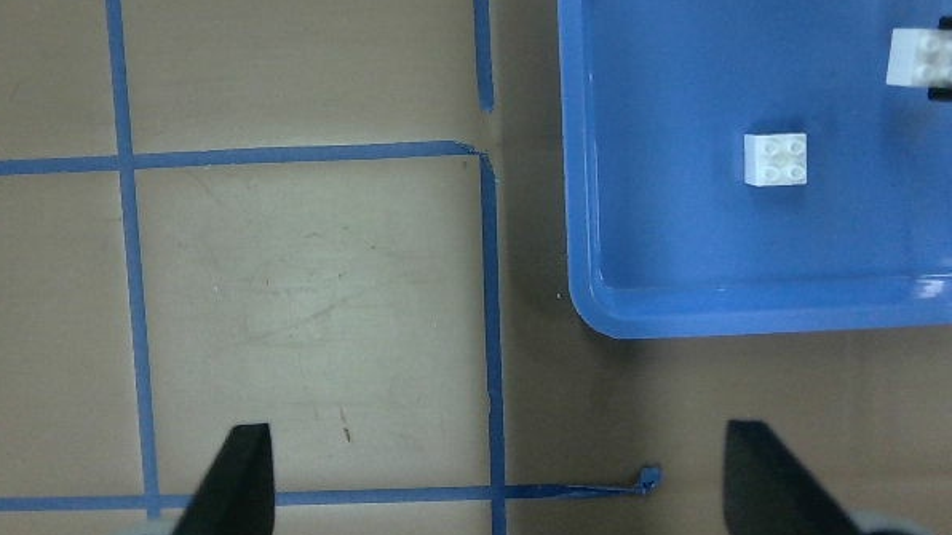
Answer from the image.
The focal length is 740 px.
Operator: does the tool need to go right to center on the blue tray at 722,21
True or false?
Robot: True.
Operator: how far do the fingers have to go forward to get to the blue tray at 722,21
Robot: About 13.1 in.
